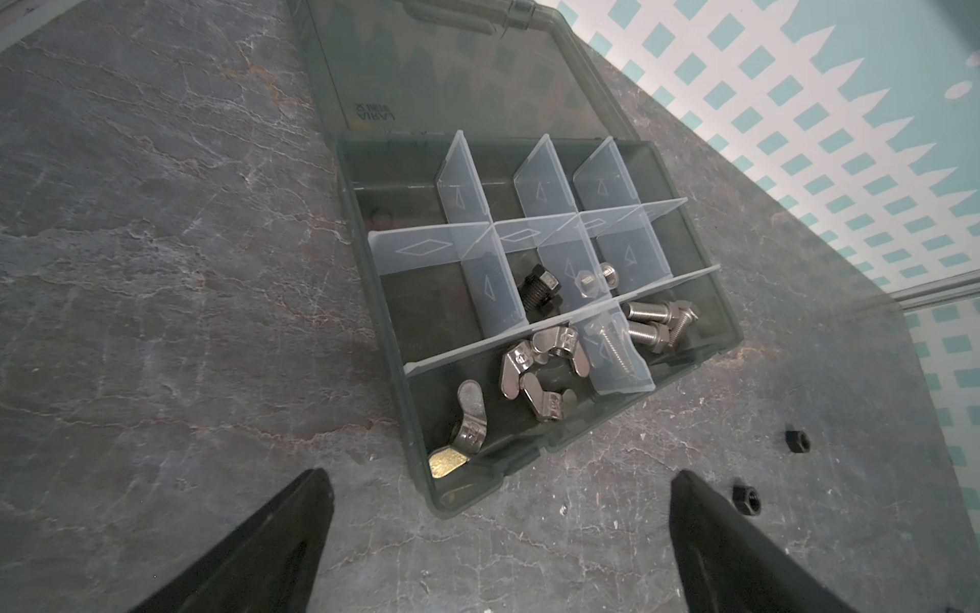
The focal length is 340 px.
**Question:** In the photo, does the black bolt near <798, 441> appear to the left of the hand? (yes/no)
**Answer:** no

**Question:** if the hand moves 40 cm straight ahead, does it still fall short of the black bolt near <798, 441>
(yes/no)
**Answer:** no

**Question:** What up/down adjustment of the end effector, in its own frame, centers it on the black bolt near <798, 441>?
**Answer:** 19.9 cm down

